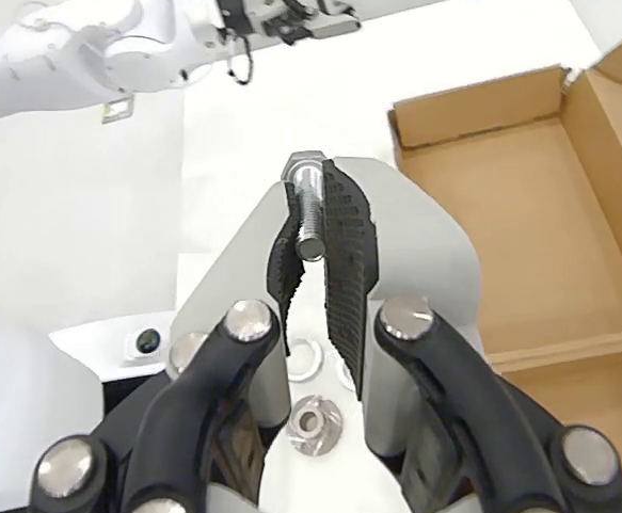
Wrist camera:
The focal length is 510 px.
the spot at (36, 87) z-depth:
56.6 centimeters
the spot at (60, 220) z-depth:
164.7 centimeters
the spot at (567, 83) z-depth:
57.0 centimeters
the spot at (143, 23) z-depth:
51.7 centimeters
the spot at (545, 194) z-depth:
55.8 centimeters
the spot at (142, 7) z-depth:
51.4 centimeters
